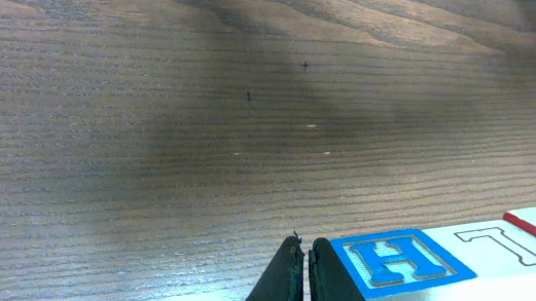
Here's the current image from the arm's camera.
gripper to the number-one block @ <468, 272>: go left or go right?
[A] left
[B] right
B
